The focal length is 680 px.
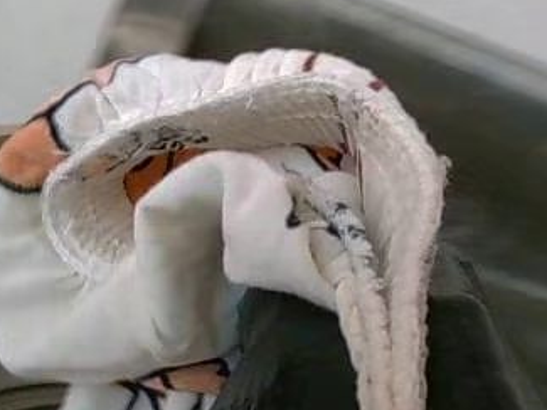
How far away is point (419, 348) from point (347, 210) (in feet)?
0.06

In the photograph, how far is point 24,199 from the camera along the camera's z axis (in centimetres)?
10.7

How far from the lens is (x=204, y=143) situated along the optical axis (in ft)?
0.31

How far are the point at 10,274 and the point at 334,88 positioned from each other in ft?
0.20

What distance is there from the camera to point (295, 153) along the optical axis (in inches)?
3.46

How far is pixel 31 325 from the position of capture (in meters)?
0.11

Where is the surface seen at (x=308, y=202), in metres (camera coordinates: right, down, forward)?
(0.004, 0.000, 0.073)

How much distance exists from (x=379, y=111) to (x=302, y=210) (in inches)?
0.63

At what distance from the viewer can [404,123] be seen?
3.04 inches

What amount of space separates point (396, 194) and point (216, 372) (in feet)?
0.13

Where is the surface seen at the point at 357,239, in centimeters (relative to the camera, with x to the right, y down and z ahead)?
(0.8, 0.3, 6.6)

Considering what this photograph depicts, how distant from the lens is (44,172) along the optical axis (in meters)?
0.10

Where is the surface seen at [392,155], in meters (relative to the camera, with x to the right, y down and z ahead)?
(0.013, -0.006, 0.075)

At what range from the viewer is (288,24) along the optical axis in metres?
0.43

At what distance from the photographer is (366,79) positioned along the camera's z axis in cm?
8.4

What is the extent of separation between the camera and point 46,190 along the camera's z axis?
0.339 ft

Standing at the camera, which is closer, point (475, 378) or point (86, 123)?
point (475, 378)
